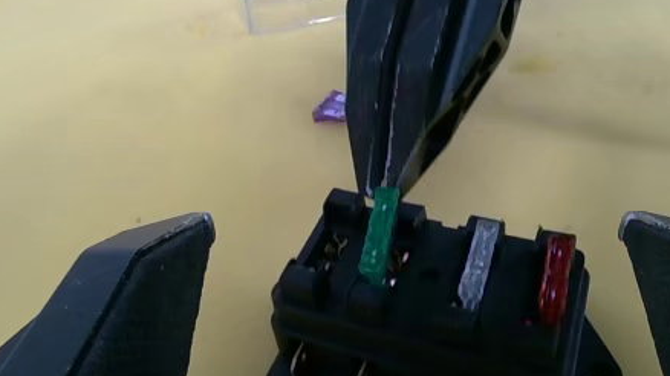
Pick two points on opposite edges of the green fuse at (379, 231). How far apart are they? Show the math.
Actual size ≈ 2.0 cm
Edges: (371, 282), (387, 187)
Size in pixels = √((387 - 371)² + (282 - 187)²) = 96 px
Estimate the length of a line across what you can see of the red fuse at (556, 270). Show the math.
Actual size ≈ 1.9 cm
Edges: (547, 325), (563, 234)
Size in pixels = √((563 - 547)² + (325 - 234)²) = 92 px
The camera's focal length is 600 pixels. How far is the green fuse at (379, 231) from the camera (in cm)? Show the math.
Depth = focal length · actual size / size in pixels = 600 · 2.0 / 96 = 12.5 cm
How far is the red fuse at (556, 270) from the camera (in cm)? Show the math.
Depth = focal length · actual size / size in pixels = 600 · 1.9 / 92 = 12.4 cm
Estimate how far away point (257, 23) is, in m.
0.288
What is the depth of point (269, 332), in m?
0.154
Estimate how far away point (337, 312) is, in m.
0.126
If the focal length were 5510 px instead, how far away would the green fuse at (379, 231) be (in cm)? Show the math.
Depth = focal length · actual size / size in pixels = 5510 · 2.0 / 96 = 114.8 cm
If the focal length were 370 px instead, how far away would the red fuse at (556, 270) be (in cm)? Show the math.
Depth = focal length · actual size / size in pixels = 370 · 1.9 / 92 = 7.6 cm
